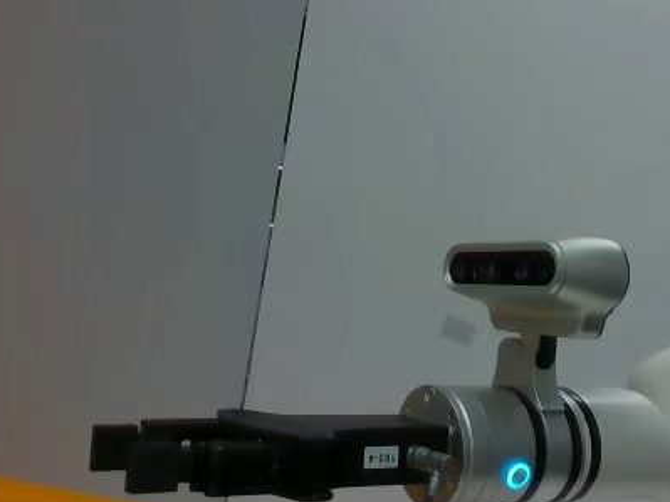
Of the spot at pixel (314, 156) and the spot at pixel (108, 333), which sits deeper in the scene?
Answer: the spot at pixel (314, 156)
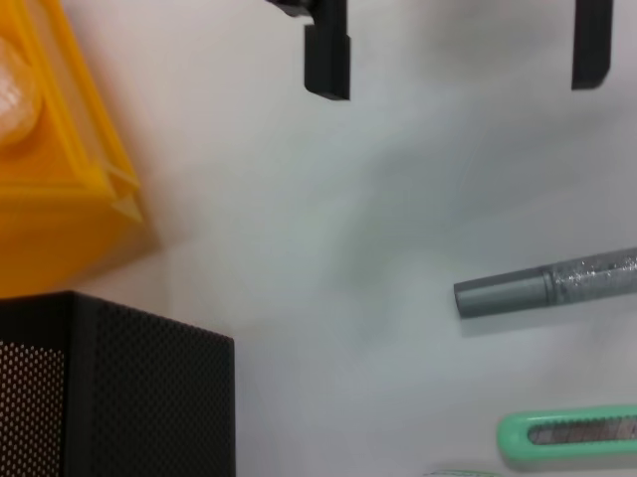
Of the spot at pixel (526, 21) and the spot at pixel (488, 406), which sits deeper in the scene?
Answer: the spot at pixel (526, 21)
